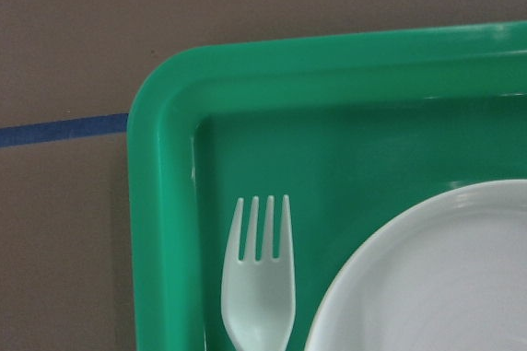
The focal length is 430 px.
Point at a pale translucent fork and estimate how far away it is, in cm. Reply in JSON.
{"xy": [257, 286], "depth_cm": 15.7}
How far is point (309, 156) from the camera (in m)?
0.205
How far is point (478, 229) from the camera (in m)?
0.192
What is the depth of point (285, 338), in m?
0.149
